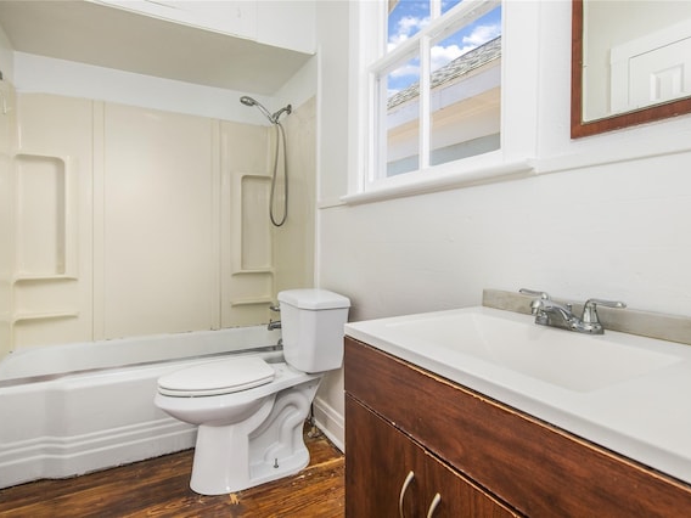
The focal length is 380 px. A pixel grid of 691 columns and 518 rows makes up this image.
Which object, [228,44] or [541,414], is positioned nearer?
[541,414]

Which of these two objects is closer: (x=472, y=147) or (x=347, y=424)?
(x=347, y=424)

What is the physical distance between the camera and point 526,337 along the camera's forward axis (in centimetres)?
89

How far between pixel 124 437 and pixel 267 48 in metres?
2.12

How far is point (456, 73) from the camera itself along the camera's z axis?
1391 millimetres

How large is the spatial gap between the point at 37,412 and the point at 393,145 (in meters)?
1.94

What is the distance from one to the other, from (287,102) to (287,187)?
1.88 ft

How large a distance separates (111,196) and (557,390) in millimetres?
2728

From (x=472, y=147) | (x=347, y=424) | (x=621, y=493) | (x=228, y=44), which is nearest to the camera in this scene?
(x=621, y=493)

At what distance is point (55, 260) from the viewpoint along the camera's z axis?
2.38 meters

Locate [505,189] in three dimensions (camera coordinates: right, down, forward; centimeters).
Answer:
(46, -20, 109)

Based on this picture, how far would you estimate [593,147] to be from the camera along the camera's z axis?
0.89m

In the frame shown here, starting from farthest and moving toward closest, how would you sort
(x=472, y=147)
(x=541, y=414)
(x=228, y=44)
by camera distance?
1. (x=228, y=44)
2. (x=472, y=147)
3. (x=541, y=414)

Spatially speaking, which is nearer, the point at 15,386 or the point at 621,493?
the point at 621,493

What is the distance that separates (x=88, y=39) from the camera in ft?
6.99

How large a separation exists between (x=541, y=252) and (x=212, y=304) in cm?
236

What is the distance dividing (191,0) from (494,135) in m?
1.73

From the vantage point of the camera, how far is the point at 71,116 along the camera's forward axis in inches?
93.6

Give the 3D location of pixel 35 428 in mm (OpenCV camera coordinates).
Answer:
(-1327, 728, 1685)

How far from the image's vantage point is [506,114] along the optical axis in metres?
1.09

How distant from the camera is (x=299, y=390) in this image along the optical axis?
1792 millimetres

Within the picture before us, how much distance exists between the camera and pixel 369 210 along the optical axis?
1708mm

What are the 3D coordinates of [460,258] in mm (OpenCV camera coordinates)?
(377, -2, 1240)
